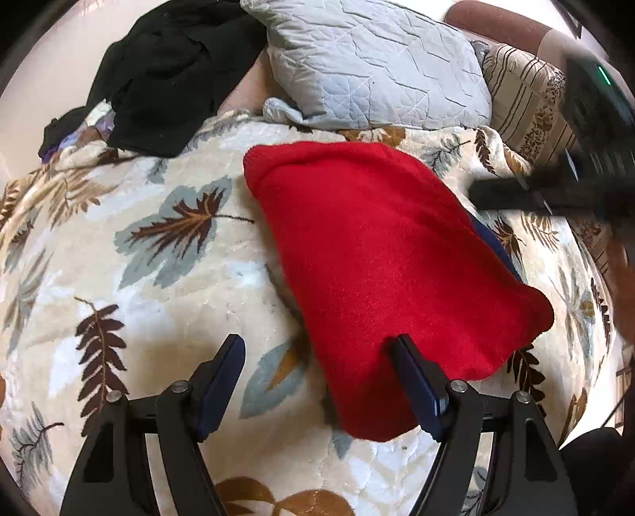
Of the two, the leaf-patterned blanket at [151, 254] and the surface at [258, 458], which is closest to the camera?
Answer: the surface at [258, 458]
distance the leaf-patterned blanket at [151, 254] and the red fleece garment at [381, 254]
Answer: 7.9 in
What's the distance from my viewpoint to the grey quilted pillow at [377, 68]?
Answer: 11.2 in
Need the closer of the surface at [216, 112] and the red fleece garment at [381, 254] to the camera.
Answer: the red fleece garment at [381, 254]
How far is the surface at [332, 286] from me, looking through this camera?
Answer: 5.3 in
